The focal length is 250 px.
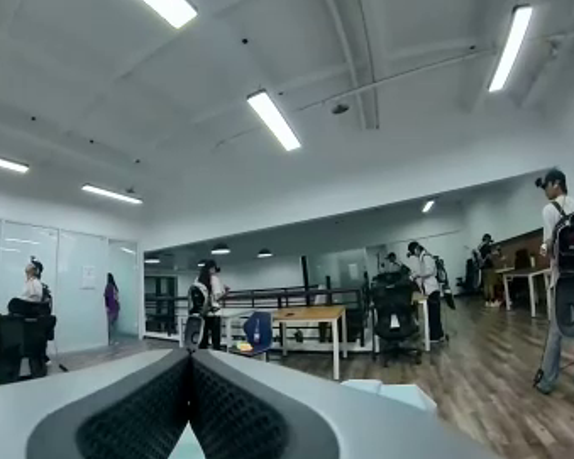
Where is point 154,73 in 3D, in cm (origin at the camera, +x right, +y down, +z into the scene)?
(-141.0, -186.2, 243.7)

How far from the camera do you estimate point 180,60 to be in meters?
2.380

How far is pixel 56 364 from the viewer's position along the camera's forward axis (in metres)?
2.450

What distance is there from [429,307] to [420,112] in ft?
9.276

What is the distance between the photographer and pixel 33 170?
9.811ft

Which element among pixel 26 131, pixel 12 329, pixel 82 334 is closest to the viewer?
pixel 12 329

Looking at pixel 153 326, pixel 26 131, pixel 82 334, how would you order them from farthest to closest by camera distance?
1. pixel 153 326
2. pixel 82 334
3. pixel 26 131

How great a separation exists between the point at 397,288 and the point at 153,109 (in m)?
3.904

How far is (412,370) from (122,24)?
476.1 centimetres

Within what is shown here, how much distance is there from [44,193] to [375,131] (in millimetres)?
5808

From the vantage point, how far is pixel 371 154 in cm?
412.8

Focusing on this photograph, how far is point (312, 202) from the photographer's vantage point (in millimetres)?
4325

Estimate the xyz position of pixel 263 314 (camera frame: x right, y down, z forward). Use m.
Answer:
(-0.250, 1.013, 3.030)

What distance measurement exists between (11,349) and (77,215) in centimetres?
359.3

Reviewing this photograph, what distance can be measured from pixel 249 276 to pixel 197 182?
2.588m

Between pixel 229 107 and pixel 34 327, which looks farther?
pixel 229 107

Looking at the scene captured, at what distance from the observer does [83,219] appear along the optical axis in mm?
3891

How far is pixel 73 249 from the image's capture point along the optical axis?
11.854ft

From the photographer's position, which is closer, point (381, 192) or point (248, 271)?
point (381, 192)

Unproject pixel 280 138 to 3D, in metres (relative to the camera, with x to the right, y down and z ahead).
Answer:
(-0.044, -1.047, 2.928)

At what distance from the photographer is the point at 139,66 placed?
7.465 feet

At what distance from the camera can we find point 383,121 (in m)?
4.033

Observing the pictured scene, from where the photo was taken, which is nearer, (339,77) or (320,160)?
(339,77)
